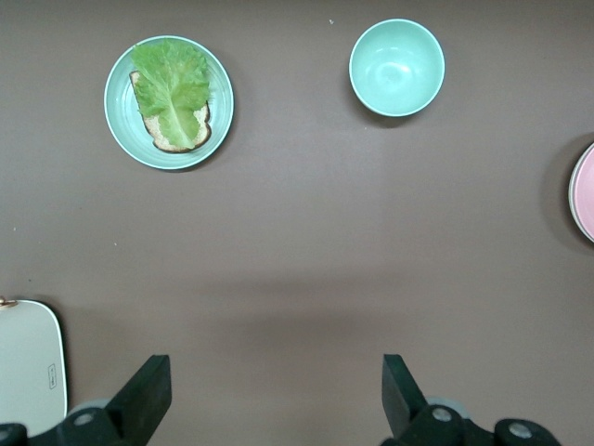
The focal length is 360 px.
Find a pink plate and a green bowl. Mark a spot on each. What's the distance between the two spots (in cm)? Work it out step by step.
Pink plate: pixel (580, 177), depth: about 54.6 cm
Green bowl: pixel (396, 64), depth: about 54.6 cm
Gap in the image plane: about 33.0 cm
Depth gap = 54.6 - 54.6 = 0.0 cm
Distance = sqrt(gap in the image plane^2 + depth gap^2) = sqrt(33.0^2 + 0.0^2) = 33.0 cm
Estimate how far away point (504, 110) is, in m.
0.559
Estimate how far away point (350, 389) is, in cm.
59.7
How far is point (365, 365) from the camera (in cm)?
59.3
